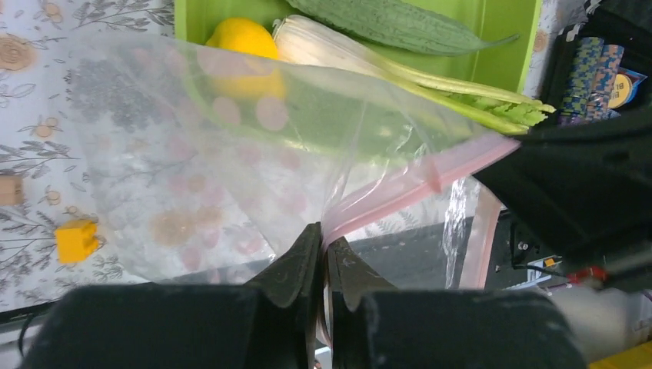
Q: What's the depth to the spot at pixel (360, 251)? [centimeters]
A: 42 centimeters
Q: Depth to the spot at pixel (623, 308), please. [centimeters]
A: 65 centimeters
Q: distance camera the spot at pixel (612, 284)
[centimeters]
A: 15 centimeters
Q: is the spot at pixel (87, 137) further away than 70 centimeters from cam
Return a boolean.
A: false
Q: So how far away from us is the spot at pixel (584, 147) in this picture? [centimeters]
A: 15 centimeters
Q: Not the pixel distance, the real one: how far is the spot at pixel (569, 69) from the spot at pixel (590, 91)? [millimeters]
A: 43 millimeters
